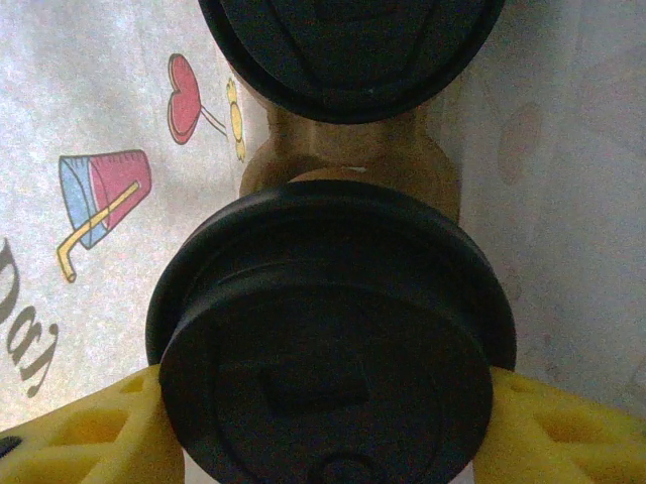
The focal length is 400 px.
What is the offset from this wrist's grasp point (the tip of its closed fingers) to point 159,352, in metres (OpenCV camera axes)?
(-0.040, -0.009, 0.000)

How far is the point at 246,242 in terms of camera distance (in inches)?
3.19

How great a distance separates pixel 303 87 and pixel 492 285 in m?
0.072

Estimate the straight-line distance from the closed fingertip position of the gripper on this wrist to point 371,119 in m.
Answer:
0.078

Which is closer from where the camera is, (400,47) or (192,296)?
(192,296)

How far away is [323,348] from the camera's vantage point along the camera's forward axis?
72 millimetres

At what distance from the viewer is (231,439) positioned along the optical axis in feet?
0.265

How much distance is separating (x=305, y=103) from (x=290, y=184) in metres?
0.046

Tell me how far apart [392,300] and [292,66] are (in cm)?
7.4

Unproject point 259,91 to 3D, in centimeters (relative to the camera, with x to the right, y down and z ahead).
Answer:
(-1.9, -4.7, 11.8)

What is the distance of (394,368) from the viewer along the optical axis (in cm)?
7.3

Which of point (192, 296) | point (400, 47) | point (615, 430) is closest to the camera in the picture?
point (615, 430)

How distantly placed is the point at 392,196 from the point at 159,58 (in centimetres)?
9.1

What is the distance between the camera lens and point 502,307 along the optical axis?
3.39 inches

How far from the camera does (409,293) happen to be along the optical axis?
68 mm

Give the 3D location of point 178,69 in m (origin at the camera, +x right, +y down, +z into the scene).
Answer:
(-0.050, -0.060, 0.133)

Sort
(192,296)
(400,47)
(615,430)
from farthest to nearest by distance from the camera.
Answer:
(400,47)
(192,296)
(615,430)

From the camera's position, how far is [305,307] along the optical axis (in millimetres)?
68

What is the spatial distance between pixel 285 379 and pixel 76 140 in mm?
73

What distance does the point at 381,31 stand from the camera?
0.337 ft

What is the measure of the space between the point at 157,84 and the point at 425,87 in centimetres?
8.1

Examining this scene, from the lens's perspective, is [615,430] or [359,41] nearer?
[615,430]

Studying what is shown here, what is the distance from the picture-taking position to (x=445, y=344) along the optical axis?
70 millimetres

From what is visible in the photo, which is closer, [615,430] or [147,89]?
[615,430]

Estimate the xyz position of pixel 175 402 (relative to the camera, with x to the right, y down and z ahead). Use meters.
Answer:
(-0.029, 0.031, 0.077)

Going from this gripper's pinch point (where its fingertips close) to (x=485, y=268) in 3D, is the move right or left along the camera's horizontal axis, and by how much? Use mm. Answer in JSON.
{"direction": "right", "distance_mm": 32}

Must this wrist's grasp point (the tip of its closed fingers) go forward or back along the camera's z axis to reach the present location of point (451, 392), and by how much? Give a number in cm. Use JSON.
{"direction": "back", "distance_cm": 1.9}
